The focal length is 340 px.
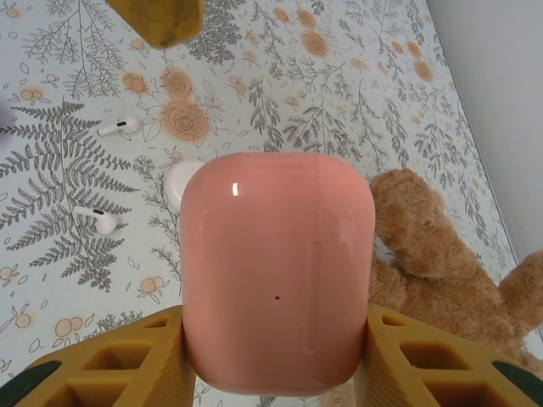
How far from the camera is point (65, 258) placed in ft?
0.786

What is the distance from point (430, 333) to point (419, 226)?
8.33 inches

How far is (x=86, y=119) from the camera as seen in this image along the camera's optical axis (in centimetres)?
27.7

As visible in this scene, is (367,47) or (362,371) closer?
(362,371)

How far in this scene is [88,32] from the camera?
30.3 centimetres

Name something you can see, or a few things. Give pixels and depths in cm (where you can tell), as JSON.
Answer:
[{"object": "white case", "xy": [180, 180]}, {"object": "pink charging case", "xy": [277, 271], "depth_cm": 7.0}]

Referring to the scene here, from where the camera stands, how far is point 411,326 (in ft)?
0.255

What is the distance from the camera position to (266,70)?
38.2 centimetres

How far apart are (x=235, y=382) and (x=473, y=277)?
0.915ft

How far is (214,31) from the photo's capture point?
0.368 metres

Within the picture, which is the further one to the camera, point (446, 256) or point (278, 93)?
point (278, 93)

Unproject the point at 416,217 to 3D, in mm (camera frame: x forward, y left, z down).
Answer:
(264, -114, 12)

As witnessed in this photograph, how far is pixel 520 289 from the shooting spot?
289 mm

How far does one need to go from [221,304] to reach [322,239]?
0.026 m

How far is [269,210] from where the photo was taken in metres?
0.068

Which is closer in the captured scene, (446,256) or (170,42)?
(170,42)

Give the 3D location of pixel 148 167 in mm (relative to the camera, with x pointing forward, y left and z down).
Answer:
(287, 107, -30)

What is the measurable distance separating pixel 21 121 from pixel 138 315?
175 mm
